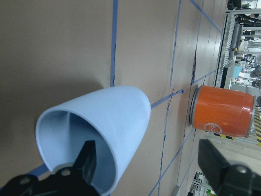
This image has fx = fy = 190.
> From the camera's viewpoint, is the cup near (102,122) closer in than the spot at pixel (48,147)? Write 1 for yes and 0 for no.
1
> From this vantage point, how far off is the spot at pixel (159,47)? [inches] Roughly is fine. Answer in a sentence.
From the viewpoint of this photo, the spot at pixel (159,47) is 15 inches away.
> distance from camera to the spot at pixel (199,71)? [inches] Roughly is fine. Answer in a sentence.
The estimated depth of the spot at pixel (199,71) from the camera is 30 inches.
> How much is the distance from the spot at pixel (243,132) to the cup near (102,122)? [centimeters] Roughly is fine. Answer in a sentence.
Measured in 3D, the distance from the spot at pixel (243,132) to the cup near (102,122) is 66 centimeters.
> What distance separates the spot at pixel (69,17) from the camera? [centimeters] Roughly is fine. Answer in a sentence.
The camera sees the spot at pixel (69,17) at a depth of 17 centimeters.
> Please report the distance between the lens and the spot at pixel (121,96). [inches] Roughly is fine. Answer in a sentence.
The spot at pixel (121,96) is at a depth of 7 inches.
